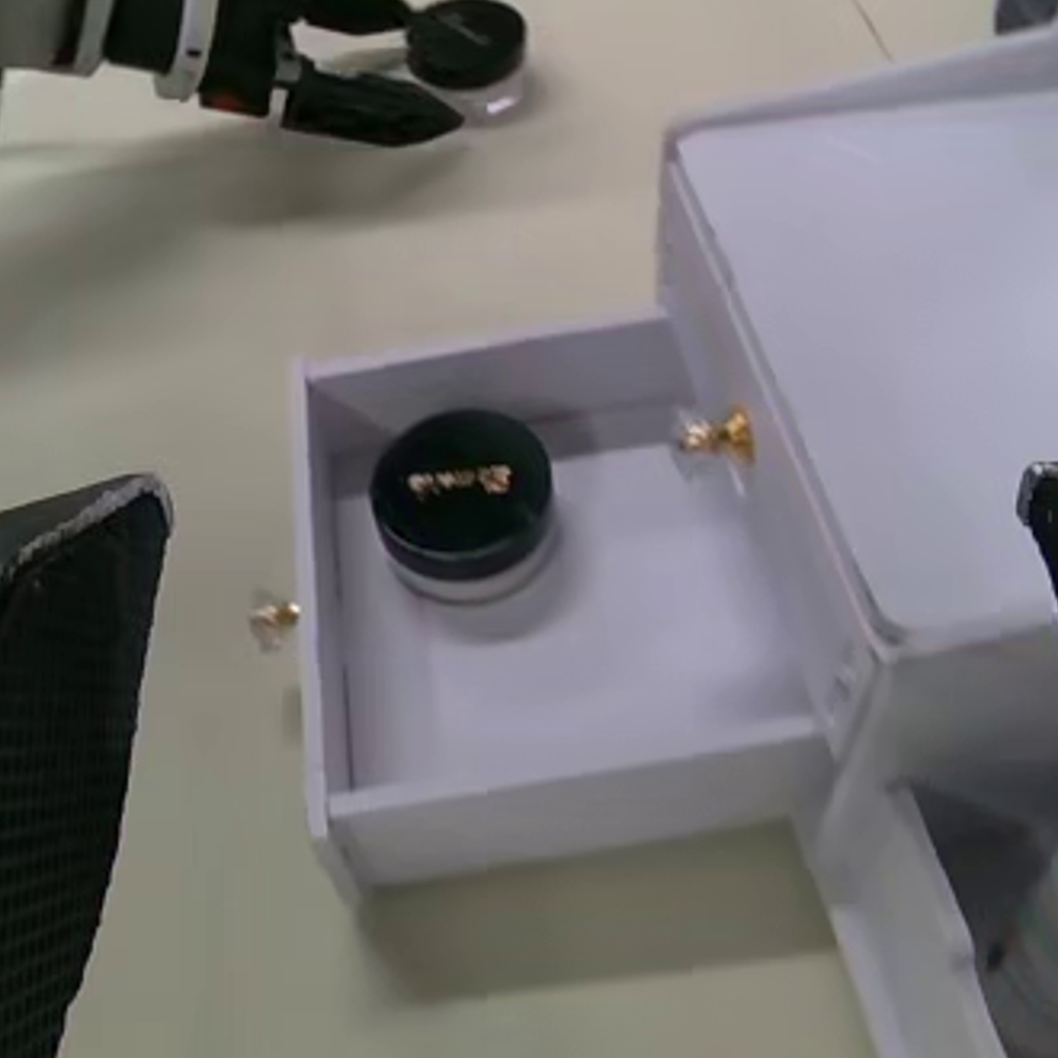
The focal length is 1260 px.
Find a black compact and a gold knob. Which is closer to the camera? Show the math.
Black compact: pixel (463, 488), depth ≈ 35.0 cm
Gold knob: pixel (719, 437), depth ≈ 30.2 cm
Compare the depths: 30.2 < 35.0
Closer: gold knob
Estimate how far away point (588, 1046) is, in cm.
29.8
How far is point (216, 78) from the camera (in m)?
0.474
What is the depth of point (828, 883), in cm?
30.4
